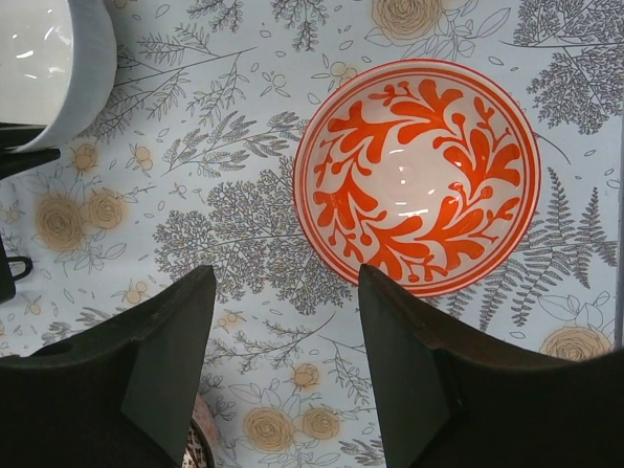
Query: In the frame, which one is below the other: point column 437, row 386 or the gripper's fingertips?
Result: point column 437, row 386
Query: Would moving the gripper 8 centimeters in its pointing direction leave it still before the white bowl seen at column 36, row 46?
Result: yes
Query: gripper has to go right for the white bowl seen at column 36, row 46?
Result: no
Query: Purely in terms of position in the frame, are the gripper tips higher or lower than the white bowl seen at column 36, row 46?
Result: lower
